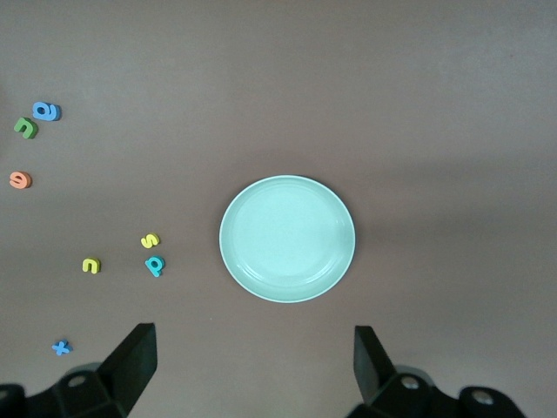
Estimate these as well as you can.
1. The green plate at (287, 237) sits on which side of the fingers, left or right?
right
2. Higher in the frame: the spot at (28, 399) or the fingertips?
the fingertips
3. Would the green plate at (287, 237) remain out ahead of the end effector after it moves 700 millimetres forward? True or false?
false
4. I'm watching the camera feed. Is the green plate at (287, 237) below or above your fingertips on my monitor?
above
